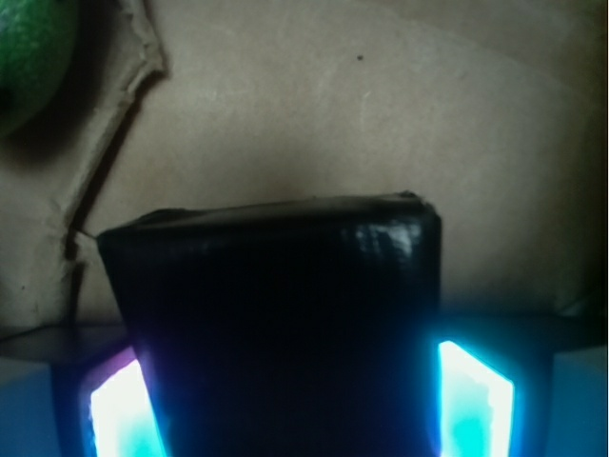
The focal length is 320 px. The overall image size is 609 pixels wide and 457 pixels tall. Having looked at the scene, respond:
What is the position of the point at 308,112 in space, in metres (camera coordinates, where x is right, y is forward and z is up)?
(0.003, 0.054, 0.021)

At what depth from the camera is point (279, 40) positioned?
0.051 meters

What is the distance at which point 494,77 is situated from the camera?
0.052 m

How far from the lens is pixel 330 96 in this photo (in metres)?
0.053

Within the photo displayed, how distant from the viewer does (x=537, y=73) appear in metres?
0.052

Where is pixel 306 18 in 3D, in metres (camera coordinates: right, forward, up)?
(0.003, 0.051, 0.036)

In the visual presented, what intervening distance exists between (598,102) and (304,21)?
0.058 meters

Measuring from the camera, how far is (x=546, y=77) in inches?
2.05

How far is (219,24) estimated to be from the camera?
0.051m

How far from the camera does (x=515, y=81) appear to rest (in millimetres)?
52

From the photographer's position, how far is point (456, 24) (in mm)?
51

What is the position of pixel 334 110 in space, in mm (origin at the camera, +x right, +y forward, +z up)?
(8, 54, 21)

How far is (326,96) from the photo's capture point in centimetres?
5.3
